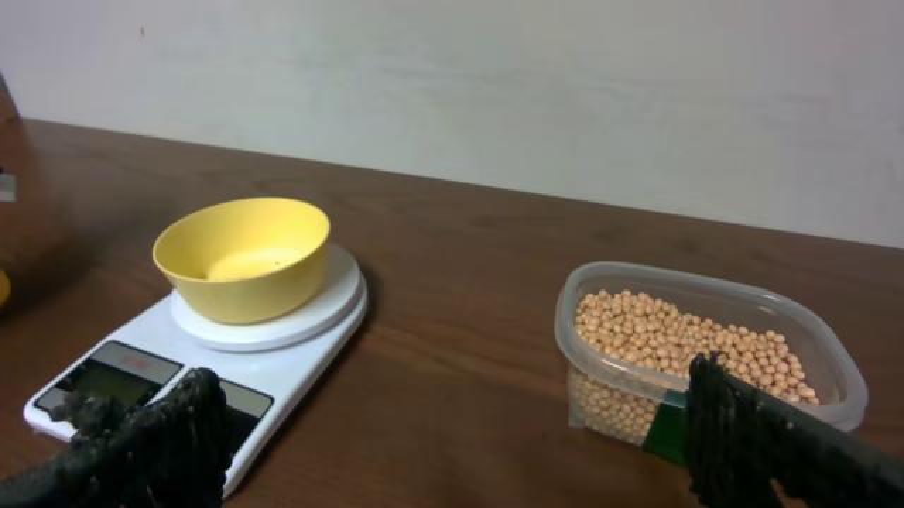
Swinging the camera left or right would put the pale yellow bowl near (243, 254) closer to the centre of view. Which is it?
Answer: Left
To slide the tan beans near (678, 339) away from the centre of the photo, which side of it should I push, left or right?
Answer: Left
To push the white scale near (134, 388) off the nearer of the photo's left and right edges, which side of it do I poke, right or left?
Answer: Right
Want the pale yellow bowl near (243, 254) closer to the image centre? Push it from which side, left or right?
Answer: Left
